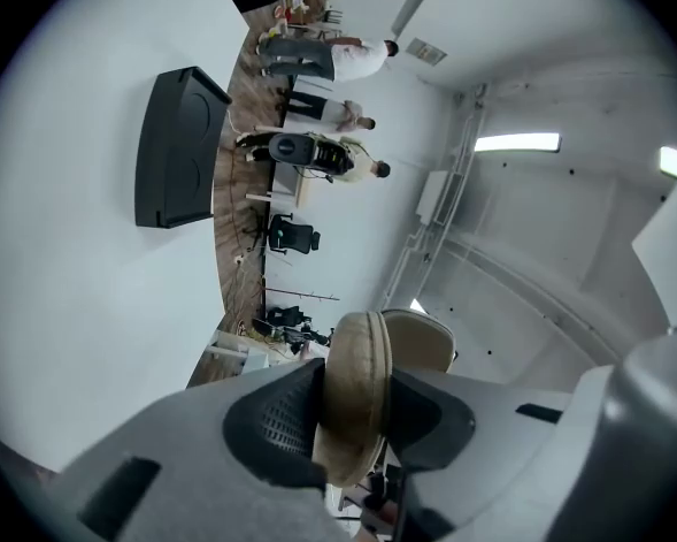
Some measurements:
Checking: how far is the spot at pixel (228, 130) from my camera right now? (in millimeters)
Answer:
around 1261 mm
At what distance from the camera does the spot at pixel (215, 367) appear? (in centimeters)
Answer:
around 183.8 cm
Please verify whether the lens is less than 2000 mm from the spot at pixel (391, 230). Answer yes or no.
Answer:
no
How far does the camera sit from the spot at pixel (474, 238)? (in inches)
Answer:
around 90.2 in
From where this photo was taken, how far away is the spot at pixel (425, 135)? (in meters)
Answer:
around 2.603 m
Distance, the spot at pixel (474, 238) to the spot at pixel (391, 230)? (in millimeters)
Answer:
around 1598 mm
